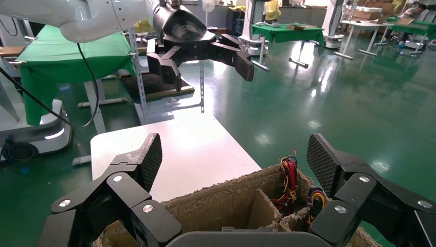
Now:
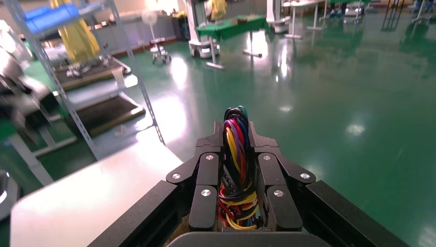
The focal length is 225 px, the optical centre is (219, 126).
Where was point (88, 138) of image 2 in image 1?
[143, 100]
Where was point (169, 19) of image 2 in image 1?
[225, 10]
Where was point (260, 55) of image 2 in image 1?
[306, 65]
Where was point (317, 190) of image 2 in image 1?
on the gripper
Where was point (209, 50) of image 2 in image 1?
[258, 48]
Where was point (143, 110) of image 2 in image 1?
[192, 89]
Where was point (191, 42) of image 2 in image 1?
[241, 37]
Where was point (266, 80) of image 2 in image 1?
[304, 91]
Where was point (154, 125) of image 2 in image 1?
[200, 105]
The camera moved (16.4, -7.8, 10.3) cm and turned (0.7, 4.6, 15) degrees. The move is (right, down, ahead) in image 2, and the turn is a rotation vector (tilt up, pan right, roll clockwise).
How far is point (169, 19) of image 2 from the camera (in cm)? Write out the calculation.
In image 1: (225, 10)
Lens distortion: small
Without the rotation = (225, 10) rotated by (-0.7, -4.6, -15) degrees = (177, 17)
Disparity in x = 177 - 169 = 8 px, too small to triangulate
Estimated depth ~ 509.0 cm
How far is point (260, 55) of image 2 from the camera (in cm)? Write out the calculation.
In image 1: (306, 65)
Lens distortion: small
Without the rotation = (306, 65) rotated by (-0.7, -4.6, -15) degrees = (268, 52)
Disparity in x = 268 - 260 = 8 px, too small to triangulate
Estimated depth ~ 392.6 cm
